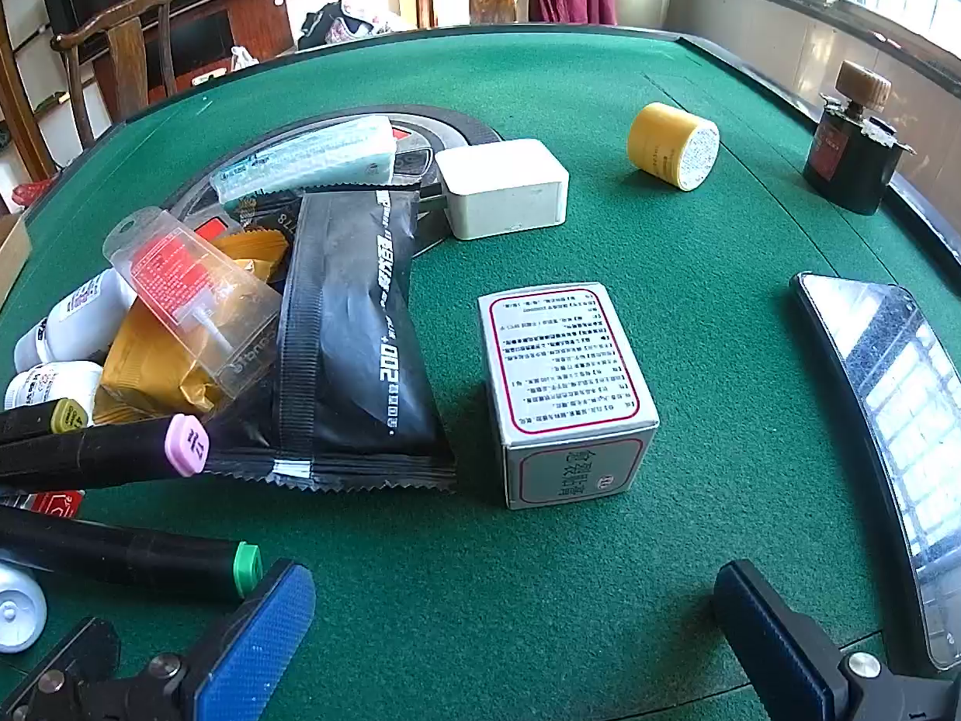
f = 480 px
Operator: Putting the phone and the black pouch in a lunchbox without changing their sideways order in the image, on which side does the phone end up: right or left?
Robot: Right
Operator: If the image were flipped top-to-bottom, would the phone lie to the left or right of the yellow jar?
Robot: Right
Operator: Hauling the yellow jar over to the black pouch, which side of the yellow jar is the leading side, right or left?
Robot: Left
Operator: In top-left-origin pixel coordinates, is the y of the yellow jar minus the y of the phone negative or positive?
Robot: Negative
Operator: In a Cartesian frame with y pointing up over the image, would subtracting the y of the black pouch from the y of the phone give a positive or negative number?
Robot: Negative
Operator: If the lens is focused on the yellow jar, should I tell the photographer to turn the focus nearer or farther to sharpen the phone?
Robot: Nearer
